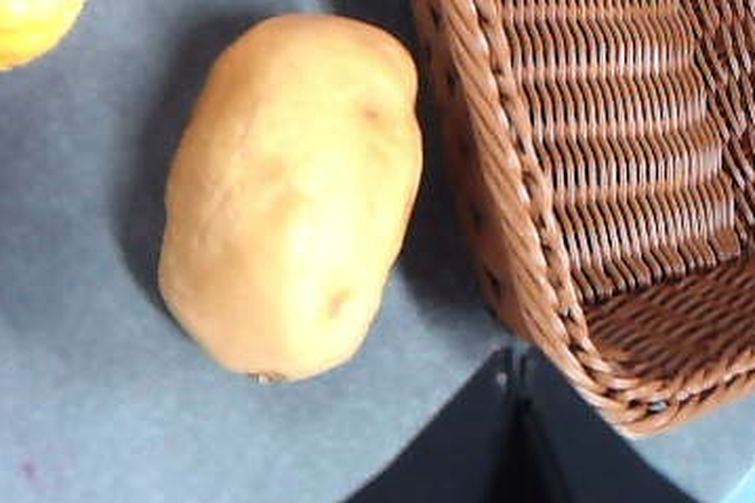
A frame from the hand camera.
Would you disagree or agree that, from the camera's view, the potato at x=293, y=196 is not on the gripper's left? disagree
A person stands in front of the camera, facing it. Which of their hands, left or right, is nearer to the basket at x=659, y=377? left
